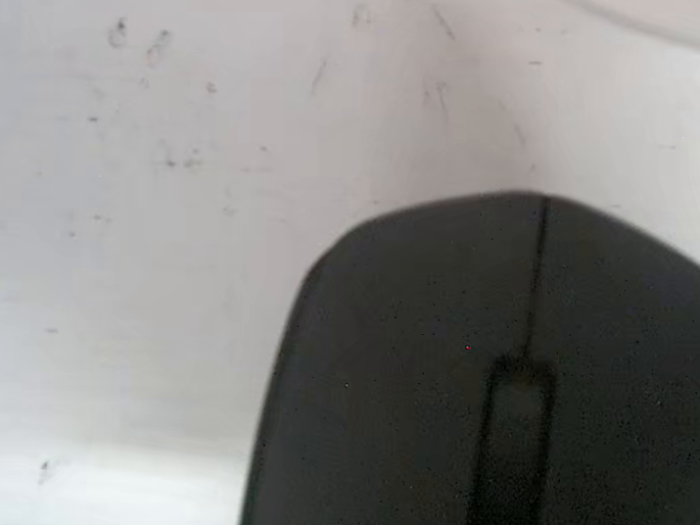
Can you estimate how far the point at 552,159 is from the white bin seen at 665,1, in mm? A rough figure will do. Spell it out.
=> Sixty-eight millimetres.
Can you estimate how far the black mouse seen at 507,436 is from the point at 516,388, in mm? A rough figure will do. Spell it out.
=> Four millimetres.
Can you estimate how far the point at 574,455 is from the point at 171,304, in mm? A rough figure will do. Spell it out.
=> Eighty-nine millimetres.
